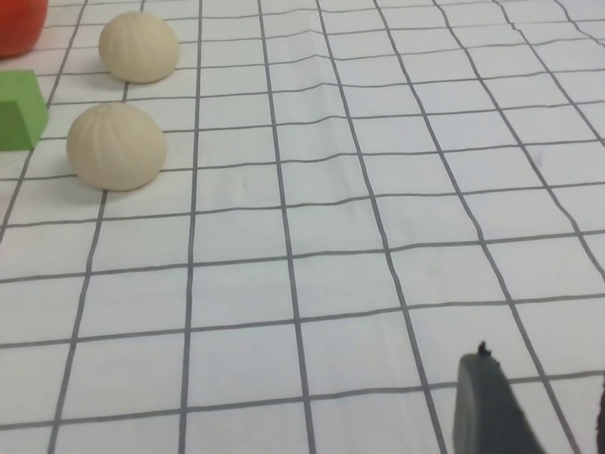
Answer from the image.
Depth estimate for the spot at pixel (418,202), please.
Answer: 0.345 m.
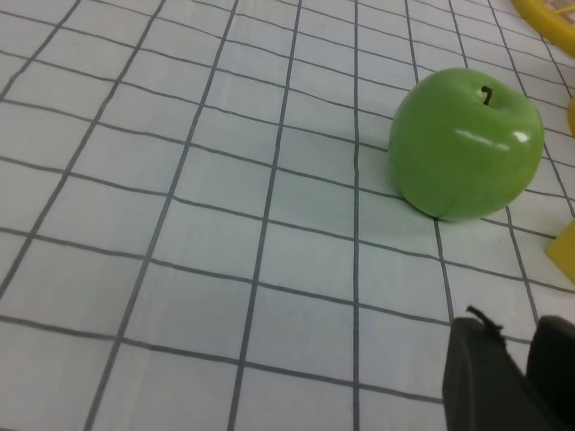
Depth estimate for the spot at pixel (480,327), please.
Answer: 0.107 m.
